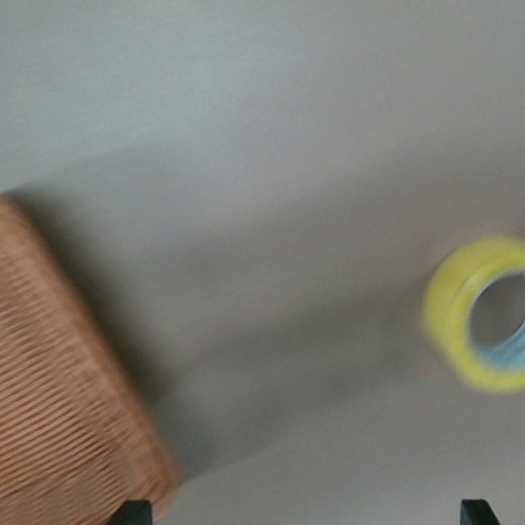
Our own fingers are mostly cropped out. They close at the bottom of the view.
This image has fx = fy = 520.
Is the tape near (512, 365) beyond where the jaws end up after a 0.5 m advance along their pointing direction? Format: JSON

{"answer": false}

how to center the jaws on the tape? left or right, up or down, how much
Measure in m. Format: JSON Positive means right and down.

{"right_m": 0.145, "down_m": 0.000}

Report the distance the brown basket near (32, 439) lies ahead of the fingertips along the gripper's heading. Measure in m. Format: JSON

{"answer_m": 0.214}

